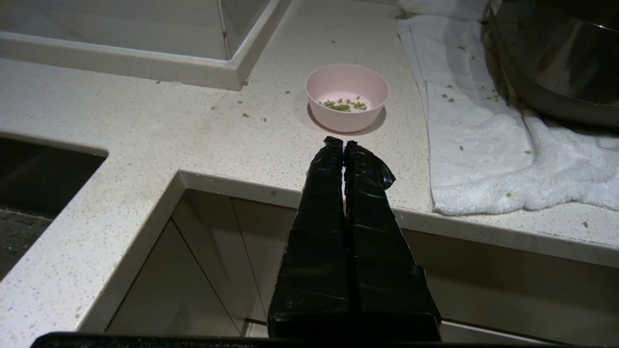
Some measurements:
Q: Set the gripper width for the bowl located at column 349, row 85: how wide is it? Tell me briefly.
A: About 11.6 cm across.
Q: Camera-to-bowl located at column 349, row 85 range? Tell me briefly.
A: Around 49.7 cm.
